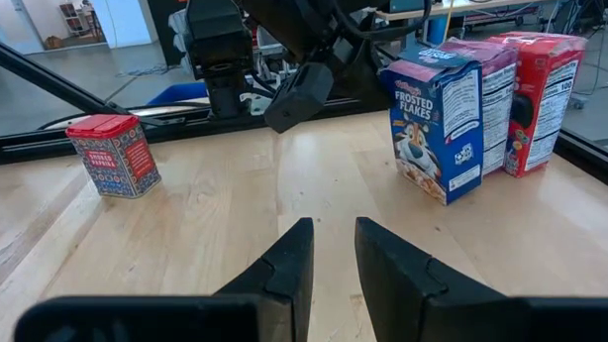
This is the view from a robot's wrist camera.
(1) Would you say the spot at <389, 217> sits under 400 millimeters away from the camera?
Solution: Yep
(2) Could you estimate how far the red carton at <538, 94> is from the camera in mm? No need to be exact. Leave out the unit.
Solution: 267
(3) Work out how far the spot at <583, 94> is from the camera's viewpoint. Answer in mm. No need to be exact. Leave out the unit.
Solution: 2417
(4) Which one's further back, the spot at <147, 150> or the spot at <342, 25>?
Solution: spot at <147, 150>
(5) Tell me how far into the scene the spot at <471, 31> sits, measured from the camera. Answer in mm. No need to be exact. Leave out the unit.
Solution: 4311
